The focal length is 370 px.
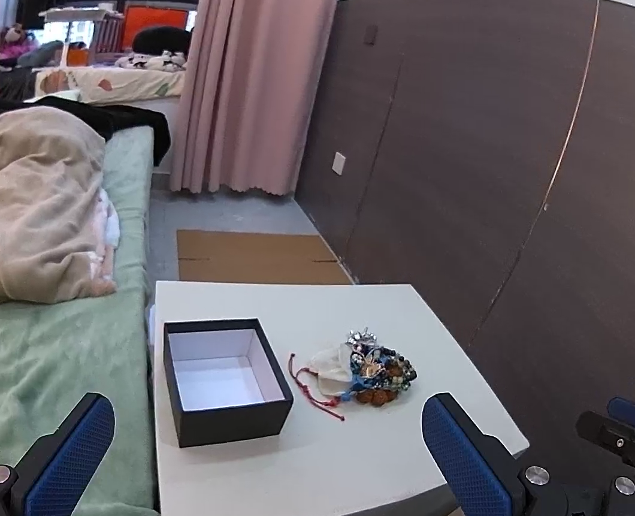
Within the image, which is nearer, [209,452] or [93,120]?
[209,452]

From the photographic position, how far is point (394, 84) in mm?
1272

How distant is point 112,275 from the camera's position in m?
0.480

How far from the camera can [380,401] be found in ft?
1.324

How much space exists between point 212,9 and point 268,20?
271mm

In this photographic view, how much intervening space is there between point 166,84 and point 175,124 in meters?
0.231

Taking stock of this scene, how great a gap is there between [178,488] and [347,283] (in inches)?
49.96

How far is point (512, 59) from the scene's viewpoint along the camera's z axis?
78.5 centimetres

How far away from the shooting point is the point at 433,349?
52.4 centimetres

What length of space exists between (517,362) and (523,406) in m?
0.107

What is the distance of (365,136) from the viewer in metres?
1.460

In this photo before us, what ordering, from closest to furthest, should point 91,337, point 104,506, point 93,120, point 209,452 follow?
point 104,506 → point 209,452 → point 91,337 → point 93,120

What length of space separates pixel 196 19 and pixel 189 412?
166.8 cm

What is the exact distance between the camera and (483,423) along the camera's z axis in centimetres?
41.1

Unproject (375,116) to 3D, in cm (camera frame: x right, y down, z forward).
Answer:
(24.3, -56.7, 139.9)

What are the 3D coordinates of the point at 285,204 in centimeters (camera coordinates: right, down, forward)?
(-17.7, -30.4, 206.3)

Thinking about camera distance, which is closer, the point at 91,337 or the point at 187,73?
the point at 91,337

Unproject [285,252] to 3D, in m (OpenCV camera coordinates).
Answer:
(-0.137, -0.026, 1.589)

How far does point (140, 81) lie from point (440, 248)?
1.553 meters

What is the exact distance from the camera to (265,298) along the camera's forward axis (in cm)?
53.4

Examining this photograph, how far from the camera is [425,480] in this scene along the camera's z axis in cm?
32.4

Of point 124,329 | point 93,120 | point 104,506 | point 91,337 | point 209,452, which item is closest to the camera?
point 104,506

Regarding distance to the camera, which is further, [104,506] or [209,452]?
[209,452]
